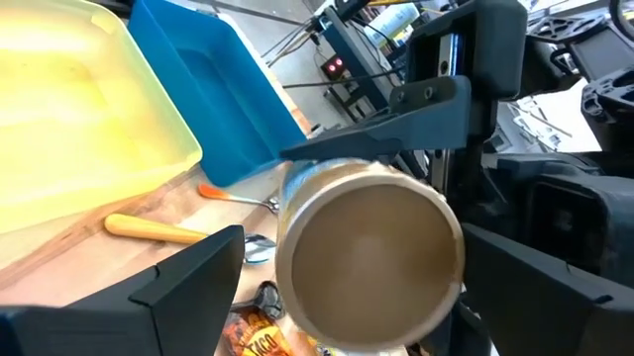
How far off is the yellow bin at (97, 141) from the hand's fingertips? 12.2 inches
